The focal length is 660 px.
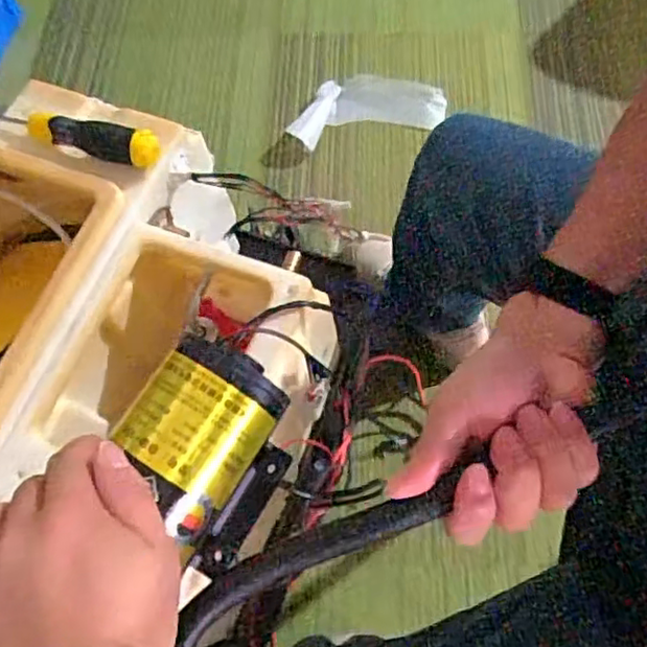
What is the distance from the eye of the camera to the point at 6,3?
53.68 inches

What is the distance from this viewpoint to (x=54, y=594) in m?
0.29

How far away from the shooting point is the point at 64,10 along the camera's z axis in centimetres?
170.7

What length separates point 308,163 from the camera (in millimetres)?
1214

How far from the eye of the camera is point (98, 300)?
463mm

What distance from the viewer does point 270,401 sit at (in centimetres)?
36.9

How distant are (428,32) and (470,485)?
4.974ft

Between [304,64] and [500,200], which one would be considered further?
[304,64]

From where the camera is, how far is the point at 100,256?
46.0 cm

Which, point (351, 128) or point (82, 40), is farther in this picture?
point (82, 40)

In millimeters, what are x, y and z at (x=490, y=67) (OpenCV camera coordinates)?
(420, -641, 1581)

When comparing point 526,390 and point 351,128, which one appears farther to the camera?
point 351,128

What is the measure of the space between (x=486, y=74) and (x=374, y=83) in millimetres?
511

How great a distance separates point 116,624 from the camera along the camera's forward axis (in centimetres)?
29.1

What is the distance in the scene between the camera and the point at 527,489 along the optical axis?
13.21 inches

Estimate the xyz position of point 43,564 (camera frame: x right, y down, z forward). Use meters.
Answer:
(-0.118, 0.102, 0.294)

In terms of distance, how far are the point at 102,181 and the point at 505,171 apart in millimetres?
334

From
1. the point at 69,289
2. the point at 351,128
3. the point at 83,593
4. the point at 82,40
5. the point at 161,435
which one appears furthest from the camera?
the point at 82,40

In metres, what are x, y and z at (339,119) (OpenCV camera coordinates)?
(0.031, -0.388, 1.221)

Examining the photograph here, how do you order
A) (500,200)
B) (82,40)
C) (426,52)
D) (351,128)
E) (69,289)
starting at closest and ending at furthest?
1. (69,289)
2. (500,200)
3. (351,128)
4. (426,52)
5. (82,40)

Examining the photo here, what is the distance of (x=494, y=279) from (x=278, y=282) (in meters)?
0.24

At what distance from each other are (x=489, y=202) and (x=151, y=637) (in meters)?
0.44

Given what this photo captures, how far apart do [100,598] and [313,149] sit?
1.02m
